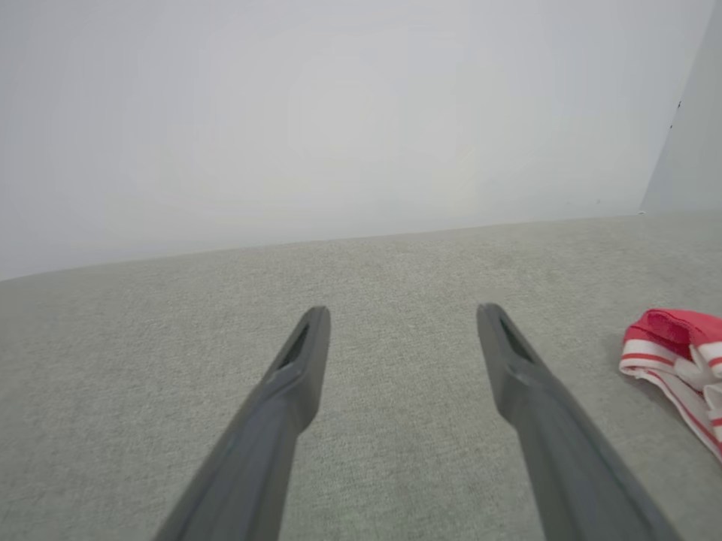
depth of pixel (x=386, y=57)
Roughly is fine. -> Around 47 centimetres.
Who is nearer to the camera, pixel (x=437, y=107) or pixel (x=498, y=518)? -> Pixel (x=498, y=518).
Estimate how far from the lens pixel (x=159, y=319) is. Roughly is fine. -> Around 30 centimetres.
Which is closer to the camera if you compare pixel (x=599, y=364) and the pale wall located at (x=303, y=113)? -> Pixel (x=599, y=364).
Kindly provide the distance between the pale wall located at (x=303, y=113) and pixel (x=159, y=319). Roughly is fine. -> Around 32 centimetres.
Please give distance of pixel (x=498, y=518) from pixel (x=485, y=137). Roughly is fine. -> Around 51 centimetres.
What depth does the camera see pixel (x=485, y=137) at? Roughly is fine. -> Around 55 centimetres.
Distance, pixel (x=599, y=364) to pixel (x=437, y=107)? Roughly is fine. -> Around 41 centimetres.
